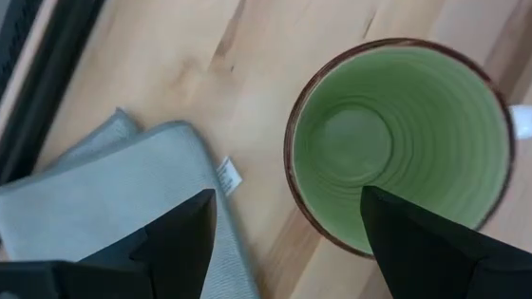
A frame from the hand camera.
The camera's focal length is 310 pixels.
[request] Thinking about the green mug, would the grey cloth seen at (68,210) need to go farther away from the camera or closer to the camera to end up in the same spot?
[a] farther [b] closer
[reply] [b]
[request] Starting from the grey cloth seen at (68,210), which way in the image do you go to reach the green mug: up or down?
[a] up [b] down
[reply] [a]
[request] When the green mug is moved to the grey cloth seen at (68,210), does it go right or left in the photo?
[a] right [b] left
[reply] [b]
